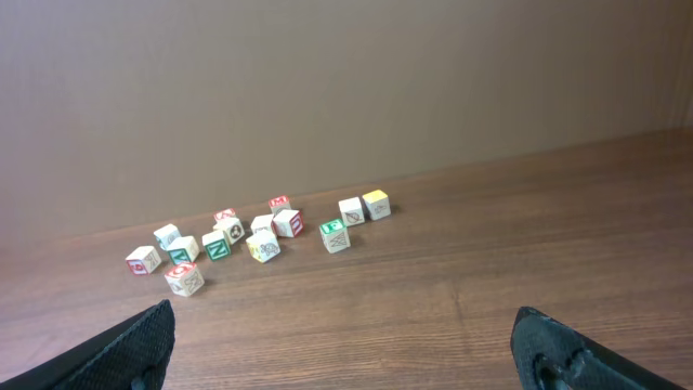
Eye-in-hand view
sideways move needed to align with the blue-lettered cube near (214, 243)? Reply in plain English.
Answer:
It comes to 7.3 in left.
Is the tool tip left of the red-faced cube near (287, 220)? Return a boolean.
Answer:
False
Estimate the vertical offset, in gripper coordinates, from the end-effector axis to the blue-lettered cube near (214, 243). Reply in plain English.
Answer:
The gripper should go 8.0 in down.
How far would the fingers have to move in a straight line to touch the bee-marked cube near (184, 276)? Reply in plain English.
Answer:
approx 15.6 in
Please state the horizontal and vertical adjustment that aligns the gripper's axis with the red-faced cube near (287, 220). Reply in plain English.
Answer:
The gripper should go 3.3 in left and 6.8 in down.
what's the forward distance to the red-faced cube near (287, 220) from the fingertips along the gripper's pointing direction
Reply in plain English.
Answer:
14.7 in along the approach axis.
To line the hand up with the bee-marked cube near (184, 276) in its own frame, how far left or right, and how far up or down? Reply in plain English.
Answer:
You'd move 7.8 in left and 7.9 in down.
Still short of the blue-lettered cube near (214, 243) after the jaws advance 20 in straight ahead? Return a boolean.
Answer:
False
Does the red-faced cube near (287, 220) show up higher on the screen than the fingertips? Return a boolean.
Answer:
True.
